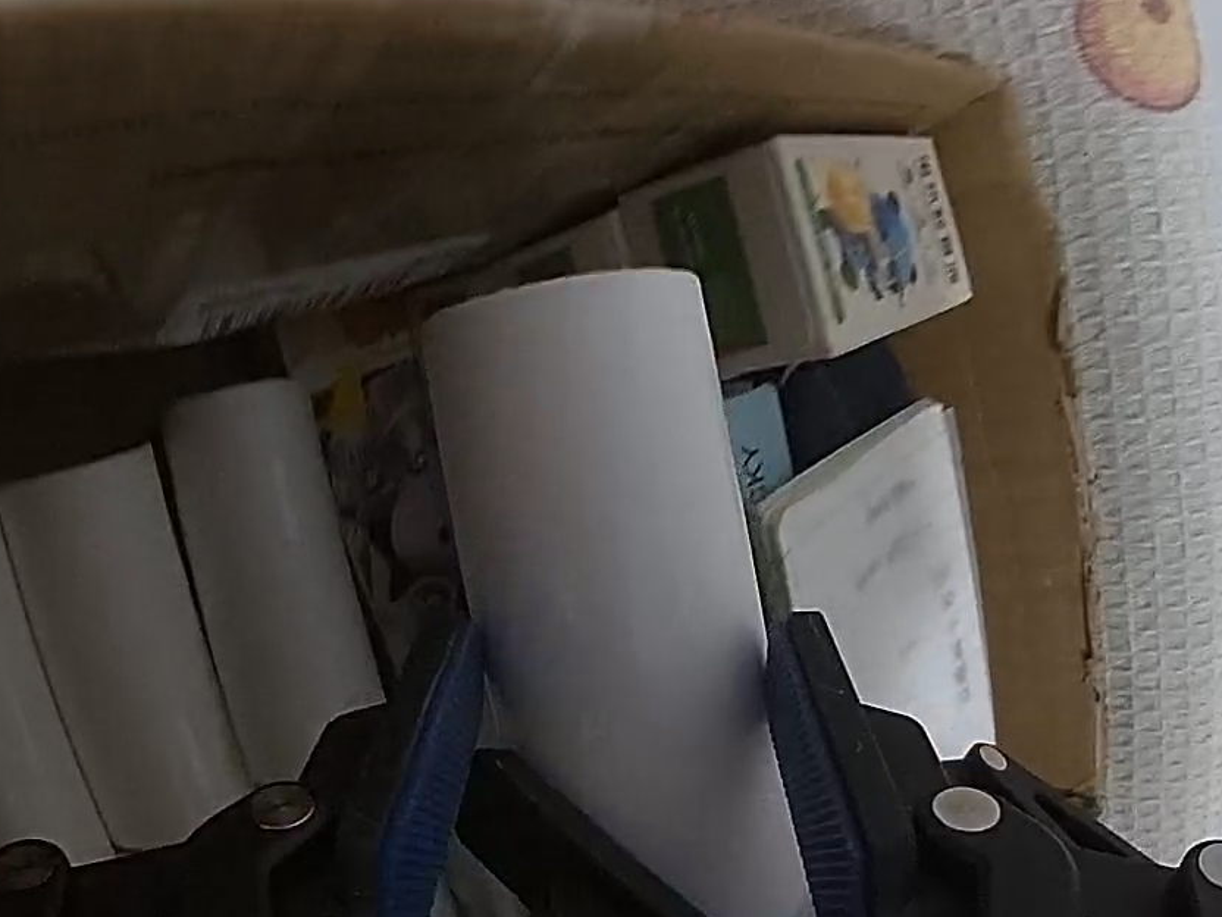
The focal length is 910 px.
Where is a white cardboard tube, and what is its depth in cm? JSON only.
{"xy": [573, 393], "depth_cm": 11.8}
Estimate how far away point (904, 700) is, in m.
0.220
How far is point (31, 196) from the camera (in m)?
0.083
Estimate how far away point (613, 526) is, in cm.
11.6
